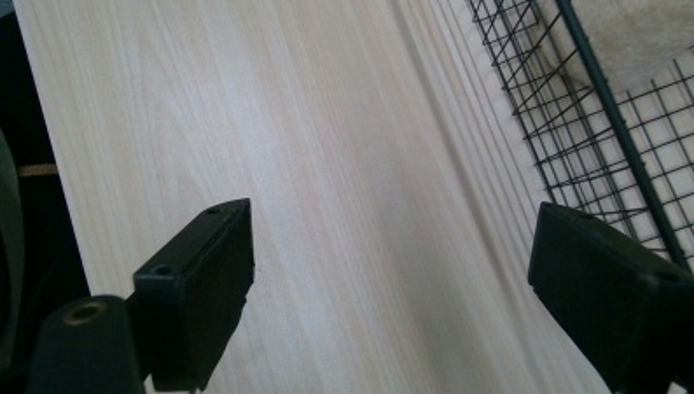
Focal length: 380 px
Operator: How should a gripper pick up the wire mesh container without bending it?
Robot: Grip the thick rim gently.
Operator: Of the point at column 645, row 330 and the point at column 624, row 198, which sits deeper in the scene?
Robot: point at column 624, row 198
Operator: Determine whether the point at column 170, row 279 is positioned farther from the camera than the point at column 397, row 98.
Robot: no
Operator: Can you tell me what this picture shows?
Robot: It shows a pale wood-grain surface seen between two black gripper fingers, with part of a dark wire mesh basket holding something beige at the upper right.
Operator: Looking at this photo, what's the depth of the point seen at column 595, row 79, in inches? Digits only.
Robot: 4.2
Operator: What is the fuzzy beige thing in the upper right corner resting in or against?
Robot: It is in the black wire mesh basket.
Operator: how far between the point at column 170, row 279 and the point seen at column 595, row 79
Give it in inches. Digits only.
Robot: 4.7
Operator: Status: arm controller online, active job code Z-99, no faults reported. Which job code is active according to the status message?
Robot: Z-99
